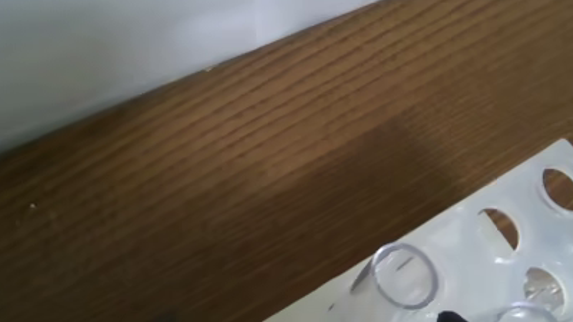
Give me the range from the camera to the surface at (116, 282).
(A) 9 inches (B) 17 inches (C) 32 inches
A

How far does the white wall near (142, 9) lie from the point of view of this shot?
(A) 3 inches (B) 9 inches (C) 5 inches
B

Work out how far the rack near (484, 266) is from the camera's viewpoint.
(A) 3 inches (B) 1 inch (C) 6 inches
C

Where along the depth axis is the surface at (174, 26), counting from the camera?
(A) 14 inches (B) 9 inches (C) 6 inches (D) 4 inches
B

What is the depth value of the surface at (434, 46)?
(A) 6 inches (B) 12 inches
B

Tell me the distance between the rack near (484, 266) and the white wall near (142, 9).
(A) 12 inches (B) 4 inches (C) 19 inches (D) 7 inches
D

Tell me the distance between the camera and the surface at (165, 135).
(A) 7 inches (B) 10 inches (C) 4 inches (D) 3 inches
B

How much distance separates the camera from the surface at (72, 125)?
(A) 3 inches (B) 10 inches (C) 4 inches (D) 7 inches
B

